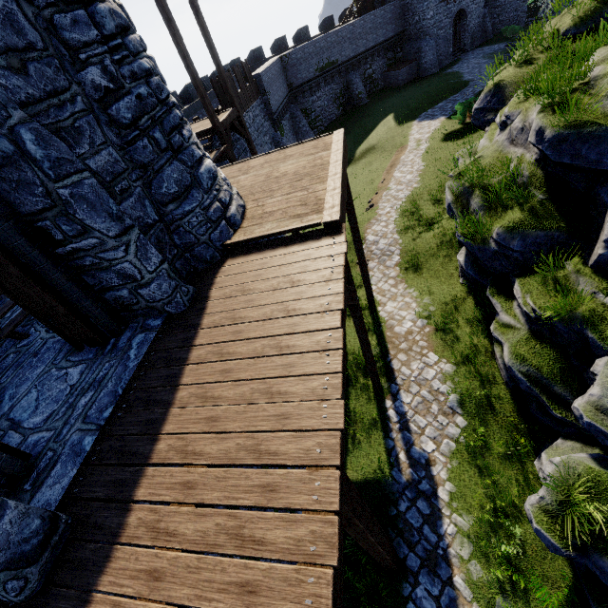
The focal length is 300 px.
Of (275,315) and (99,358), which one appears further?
(99,358)

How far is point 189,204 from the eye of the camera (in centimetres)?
550

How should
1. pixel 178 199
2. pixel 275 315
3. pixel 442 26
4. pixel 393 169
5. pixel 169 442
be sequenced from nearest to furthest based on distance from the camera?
1. pixel 169 442
2. pixel 275 315
3. pixel 178 199
4. pixel 393 169
5. pixel 442 26

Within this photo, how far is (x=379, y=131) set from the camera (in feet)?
85.8

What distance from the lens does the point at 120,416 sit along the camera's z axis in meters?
3.82

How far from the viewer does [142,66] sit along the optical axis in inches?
193

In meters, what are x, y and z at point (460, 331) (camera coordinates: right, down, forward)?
(4.83, 0.84, 9.40)

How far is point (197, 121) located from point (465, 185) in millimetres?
13170

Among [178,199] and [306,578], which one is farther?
[178,199]

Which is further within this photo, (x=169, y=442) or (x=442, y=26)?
(x=442, y=26)

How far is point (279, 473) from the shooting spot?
2.73 metres

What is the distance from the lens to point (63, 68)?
12.7 ft

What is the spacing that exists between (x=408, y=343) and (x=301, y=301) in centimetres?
659

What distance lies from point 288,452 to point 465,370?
24.2 ft

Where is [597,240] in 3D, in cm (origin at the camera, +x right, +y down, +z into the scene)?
(611, -132, 634)

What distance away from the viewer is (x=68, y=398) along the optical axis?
427 centimetres

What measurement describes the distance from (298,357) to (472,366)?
6.96 meters

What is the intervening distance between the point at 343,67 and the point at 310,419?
38.1 meters

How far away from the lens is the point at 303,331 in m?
3.88

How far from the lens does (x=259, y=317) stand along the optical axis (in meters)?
4.33

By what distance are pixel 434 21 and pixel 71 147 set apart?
137ft

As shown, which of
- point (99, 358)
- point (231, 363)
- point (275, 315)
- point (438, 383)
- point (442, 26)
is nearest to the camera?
point (231, 363)

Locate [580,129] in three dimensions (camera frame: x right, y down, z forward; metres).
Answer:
(5.85, -3.68, 6.42)
